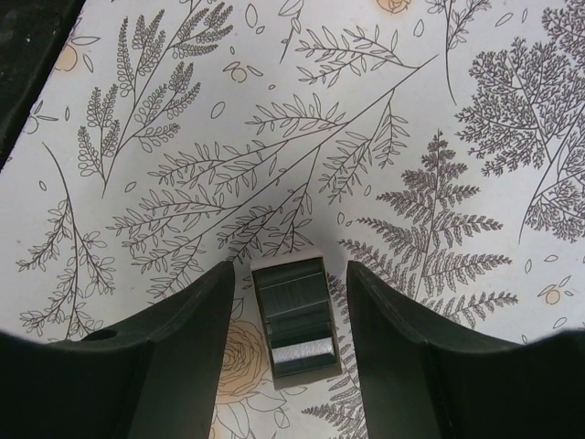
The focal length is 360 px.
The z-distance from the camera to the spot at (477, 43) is 154 mm.
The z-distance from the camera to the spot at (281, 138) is 150 mm.
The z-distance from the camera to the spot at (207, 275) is 123 mm.
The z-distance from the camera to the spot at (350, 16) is 147 mm.
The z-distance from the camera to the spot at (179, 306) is 94 mm.
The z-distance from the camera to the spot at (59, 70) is 137 mm.
